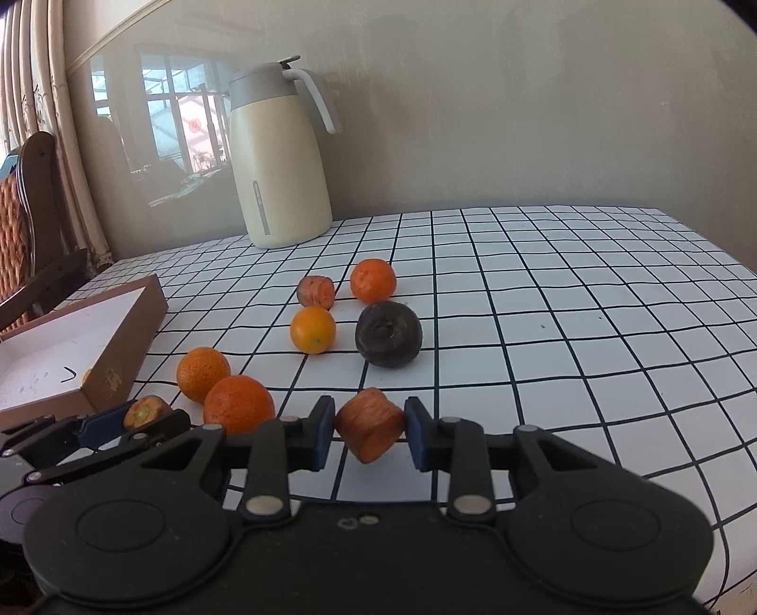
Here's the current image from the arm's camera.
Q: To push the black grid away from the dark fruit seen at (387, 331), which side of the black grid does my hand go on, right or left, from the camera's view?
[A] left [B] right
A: [A]
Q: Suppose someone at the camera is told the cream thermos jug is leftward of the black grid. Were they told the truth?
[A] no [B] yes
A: [B]
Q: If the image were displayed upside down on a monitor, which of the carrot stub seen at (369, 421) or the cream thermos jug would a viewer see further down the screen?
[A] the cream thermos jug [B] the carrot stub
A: [A]
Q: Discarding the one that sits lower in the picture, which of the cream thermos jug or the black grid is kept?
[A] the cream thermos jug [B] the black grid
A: [A]
